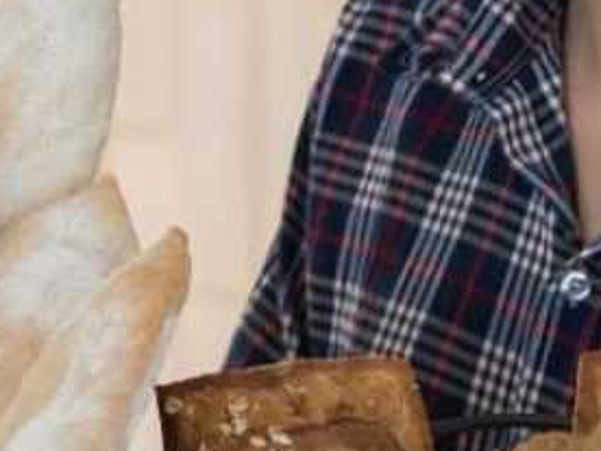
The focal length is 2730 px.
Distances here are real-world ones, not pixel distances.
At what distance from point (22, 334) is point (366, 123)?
30.3 inches

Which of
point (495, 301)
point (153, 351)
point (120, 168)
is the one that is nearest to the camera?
point (153, 351)

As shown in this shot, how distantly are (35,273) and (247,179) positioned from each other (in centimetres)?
291

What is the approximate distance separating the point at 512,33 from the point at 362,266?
162 mm

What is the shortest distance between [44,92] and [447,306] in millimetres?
620

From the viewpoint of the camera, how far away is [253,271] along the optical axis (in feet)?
12.4

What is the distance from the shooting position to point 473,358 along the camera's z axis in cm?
148

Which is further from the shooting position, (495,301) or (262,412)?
(495,301)

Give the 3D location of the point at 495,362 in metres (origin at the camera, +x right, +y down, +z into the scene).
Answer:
(0.10, 0.07, 1.47)

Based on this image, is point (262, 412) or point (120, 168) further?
point (120, 168)

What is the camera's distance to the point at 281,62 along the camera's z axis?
3.71 metres

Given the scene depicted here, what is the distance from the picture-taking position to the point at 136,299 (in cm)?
80

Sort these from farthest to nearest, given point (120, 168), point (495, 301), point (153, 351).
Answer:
point (120, 168)
point (495, 301)
point (153, 351)

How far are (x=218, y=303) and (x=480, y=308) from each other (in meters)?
2.33

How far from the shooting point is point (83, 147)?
0.91m

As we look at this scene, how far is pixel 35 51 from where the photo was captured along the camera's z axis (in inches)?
36.3

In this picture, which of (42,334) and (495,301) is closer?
(42,334)

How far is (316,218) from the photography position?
5.31ft

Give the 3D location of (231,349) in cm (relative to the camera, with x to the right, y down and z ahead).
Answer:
(-4, 8, 169)

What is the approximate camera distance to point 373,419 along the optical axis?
0.89m

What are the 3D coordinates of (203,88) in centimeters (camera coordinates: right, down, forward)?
(-13, -19, 376)

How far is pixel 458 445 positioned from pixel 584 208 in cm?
15

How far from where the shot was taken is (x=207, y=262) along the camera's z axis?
3815 millimetres
